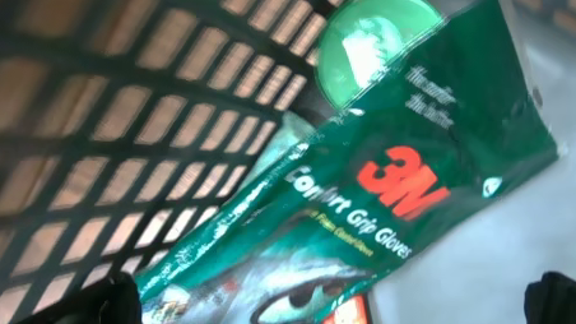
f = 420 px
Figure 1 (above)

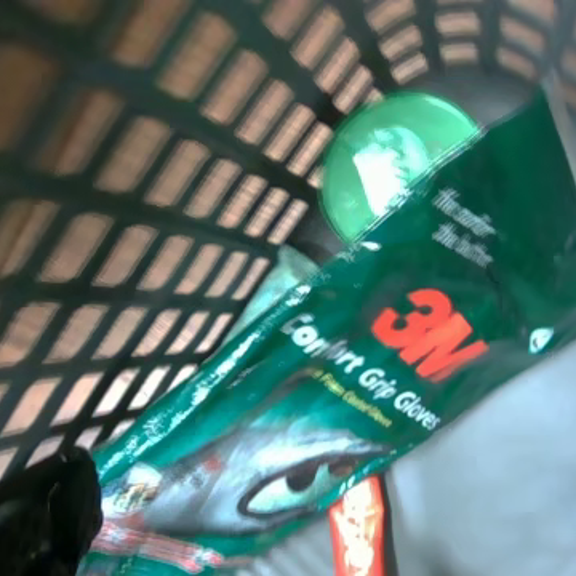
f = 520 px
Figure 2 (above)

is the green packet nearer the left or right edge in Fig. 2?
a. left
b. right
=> b
